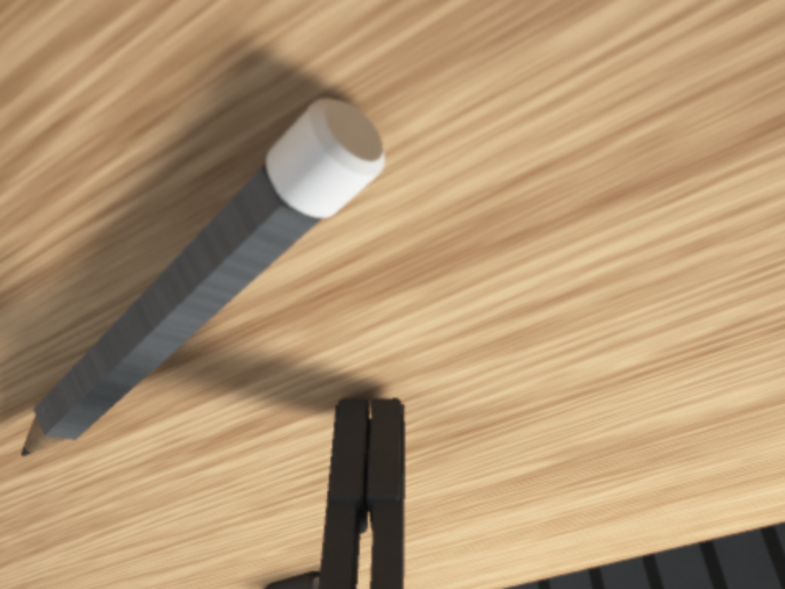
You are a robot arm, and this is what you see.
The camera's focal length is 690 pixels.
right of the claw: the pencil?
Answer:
No
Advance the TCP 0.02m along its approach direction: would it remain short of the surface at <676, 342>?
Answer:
No
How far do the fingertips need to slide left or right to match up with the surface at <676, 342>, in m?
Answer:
Right 0.058m
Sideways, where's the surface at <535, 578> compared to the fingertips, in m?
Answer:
Right 0.062m
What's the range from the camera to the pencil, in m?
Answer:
0.077m
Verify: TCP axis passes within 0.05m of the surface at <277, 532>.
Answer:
No
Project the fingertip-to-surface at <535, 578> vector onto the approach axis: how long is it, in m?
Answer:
0.058m
